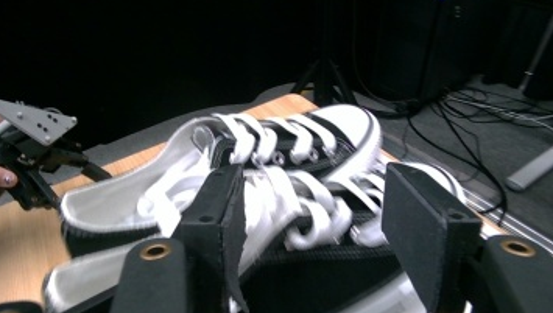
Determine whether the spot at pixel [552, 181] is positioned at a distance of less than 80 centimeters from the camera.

no

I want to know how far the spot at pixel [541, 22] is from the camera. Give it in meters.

1.718 meters

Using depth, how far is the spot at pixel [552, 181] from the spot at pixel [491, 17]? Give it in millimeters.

900 millimeters

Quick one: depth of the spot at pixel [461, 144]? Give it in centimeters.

162.1 centimeters

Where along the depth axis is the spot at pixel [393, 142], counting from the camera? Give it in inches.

65.2 inches

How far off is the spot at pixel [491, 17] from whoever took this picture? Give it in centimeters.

174.3 centimeters

